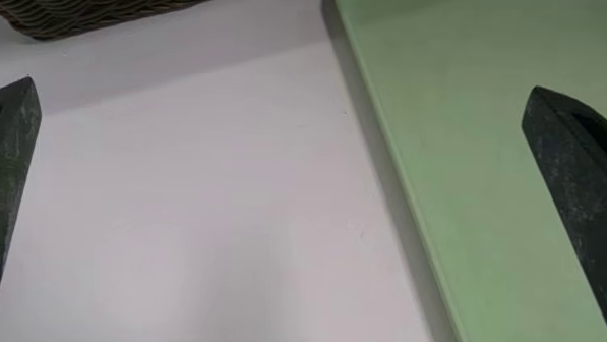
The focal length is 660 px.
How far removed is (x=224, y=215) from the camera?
0.957 feet

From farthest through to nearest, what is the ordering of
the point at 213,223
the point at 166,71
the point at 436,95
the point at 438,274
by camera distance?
1. the point at 166,71
2. the point at 436,95
3. the point at 213,223
4. the point at 438,274

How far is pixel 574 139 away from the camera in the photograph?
109mm

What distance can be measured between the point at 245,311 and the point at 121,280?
0.184 ft

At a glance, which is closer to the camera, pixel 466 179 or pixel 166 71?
pixel 466 179

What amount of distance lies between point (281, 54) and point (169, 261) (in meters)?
0.120

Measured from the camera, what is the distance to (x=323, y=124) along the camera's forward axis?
1.022 feet

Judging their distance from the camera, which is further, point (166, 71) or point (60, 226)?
point (166, 71)

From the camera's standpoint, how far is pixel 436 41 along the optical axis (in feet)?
1.072

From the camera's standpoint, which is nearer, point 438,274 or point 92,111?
point 438,274

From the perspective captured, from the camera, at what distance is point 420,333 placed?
0.263 meters

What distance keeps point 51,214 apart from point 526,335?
0.679ft

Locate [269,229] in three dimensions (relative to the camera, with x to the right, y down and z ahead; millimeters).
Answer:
(-15, 25, 287)

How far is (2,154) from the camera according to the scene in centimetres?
9.6

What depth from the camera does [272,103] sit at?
1.048ft

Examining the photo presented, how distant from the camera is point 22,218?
0.297 meters

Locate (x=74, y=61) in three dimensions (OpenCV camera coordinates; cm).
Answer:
(-12.4, -5.9, 34.1)

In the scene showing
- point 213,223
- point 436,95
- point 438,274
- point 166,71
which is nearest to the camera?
point 438,274

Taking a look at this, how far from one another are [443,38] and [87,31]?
7.49 inches

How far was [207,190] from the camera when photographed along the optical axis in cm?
29.8

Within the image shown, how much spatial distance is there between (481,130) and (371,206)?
0.200ft

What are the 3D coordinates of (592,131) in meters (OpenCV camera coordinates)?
(0.046, -0.006, 0.109)

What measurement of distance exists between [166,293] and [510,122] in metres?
0.169
